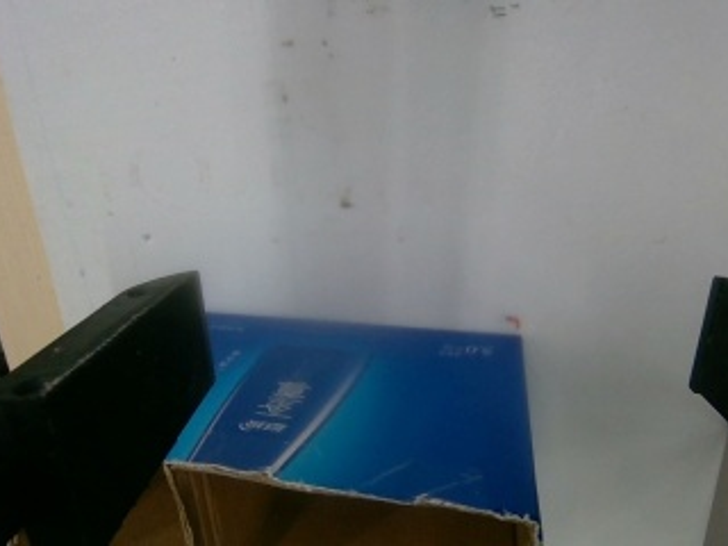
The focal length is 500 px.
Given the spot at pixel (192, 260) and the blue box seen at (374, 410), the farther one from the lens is the spot at pixel (192, 260).
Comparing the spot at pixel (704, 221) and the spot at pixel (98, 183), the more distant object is the spot at pixel (98, 183).
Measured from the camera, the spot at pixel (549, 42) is 269 millimeters away.
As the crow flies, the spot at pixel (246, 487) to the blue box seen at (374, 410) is 96 millimeters.
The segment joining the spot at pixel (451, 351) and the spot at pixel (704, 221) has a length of 169 millimeters.
